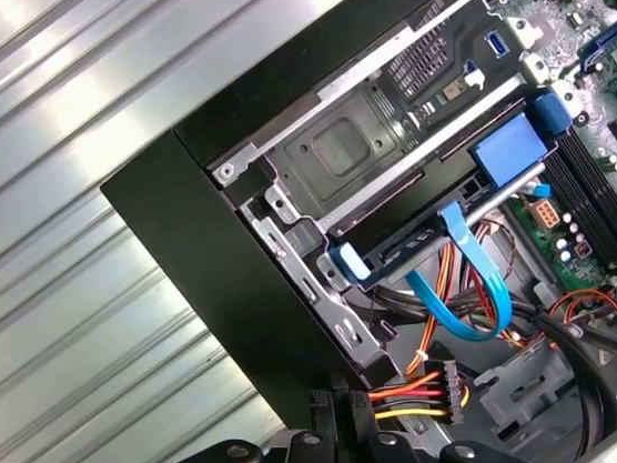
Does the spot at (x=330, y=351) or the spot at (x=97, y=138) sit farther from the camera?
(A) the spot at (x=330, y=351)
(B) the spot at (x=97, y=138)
B
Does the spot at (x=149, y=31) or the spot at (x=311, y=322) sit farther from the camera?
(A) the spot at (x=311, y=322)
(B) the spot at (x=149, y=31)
B
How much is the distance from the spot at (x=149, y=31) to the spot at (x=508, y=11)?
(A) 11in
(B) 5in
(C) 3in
A
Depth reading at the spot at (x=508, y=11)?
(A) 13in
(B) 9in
A
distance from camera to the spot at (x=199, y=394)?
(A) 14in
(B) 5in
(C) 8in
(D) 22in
A
